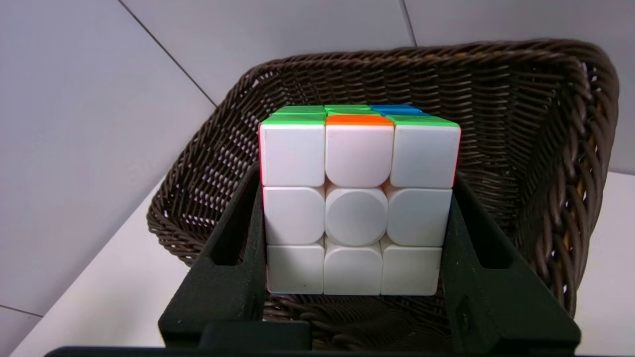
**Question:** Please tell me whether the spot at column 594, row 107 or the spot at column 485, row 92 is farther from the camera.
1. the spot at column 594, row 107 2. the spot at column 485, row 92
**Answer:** 2

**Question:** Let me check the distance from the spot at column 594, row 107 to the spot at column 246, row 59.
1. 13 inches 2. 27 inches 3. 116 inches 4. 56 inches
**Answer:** 1

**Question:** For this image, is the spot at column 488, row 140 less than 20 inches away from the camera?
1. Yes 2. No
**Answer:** 1

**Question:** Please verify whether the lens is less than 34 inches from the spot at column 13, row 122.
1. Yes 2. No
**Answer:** 1

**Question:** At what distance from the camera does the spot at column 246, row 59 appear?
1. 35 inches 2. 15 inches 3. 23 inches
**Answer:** 2

